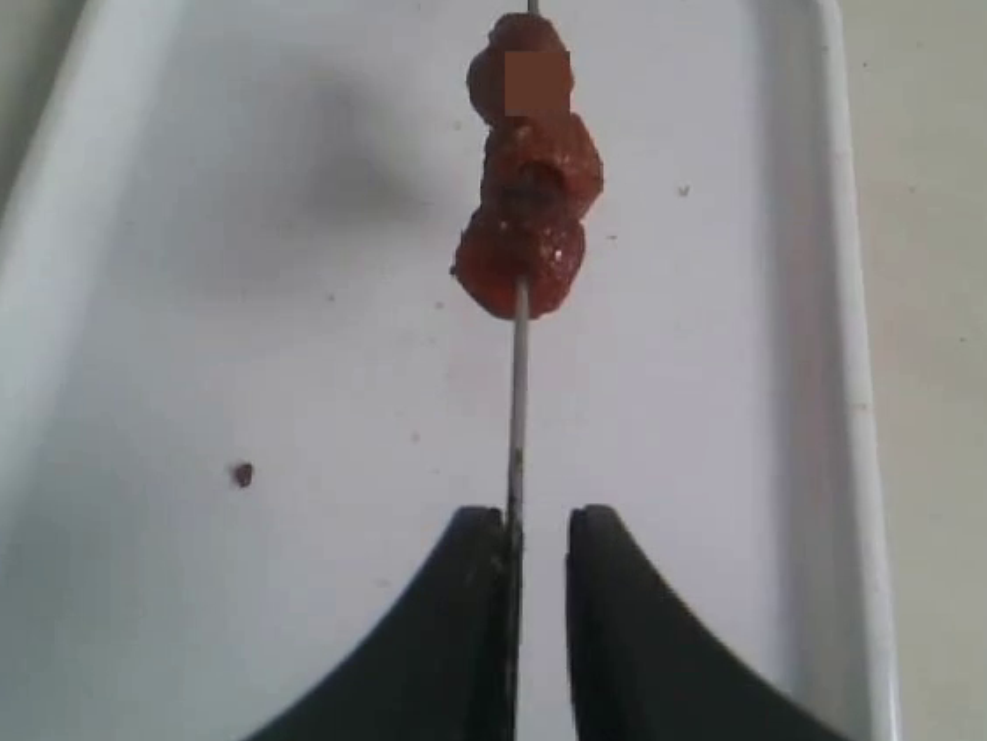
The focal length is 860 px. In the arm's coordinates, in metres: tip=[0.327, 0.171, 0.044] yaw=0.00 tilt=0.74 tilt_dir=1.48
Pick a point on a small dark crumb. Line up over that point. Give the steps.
Small dark crumb: at (243, 474)
Spot straight below the gripper: (505, 608)
Offset right in the picture: about -0.055 m
Offset up in the picture: about 0.025 m
Picture right, in the arm's axes = (cos(yaw), sin(yaw)) = (cos(0.00), sin(0.00)) = (1.000, 0.000)
Picture up, in the arm's axes = (-sin(yaw), cos(yaw)) = (0.000, 1.000)
Move = offset right * picture right + offset up * picture up = -0.055 * (1.000, 0.000) + 0.025 * (0.000, 1.000) = (-0.055, 0.025) m
New position = tip + move = (0.327, 0.171) + (-0.055, 0.025) = (0.272, 0.196) m
Distance to move = sqrt((-0.055)^2 + 0.025^2) = 0.060 m
Lined up already (within 0.02 m)? 0.060 >= 0.02, so no
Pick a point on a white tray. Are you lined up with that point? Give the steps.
White tray: at (236, 293)
Spot straight below the gripper: (505, 608)
Offset right in the picture: about -0.063 m
Offset up in the picture: about 0.067 m
Picture right, in the arm's axes = (cos(yaw), sin(yaw)) = (cos(0.00), sin(0.00)) = (1.000, 0.000)
Picture up, in the arm's axes = (-sin(yaw), cos(yaw)) = (0.000, 1.000)
Move = offset right * picture right + offset up * picture up = -0.063 * (1.000, 0.000) + 0.067 * (0.000, 1.000) = (-0.063, 0.067) m
New position = tip + move = (0.327, 0.171) + (-0.063, 0.067) = (0.264, 0.238) m
Distance to move = sqrt((-0.063)^2 + 0.067^2) = 0.092 m
Lined up (within 0.02 m)? 0.092 >= 0.02, so no
